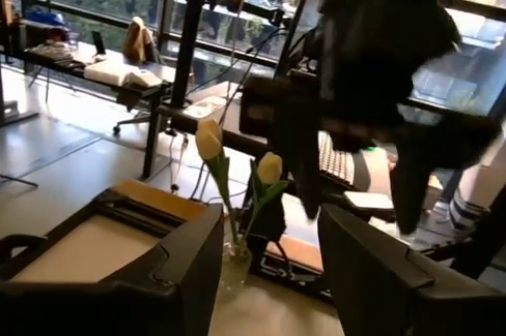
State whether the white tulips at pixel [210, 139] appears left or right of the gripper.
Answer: left
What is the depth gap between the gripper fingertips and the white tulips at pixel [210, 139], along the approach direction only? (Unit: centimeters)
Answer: 37.4 centimeters
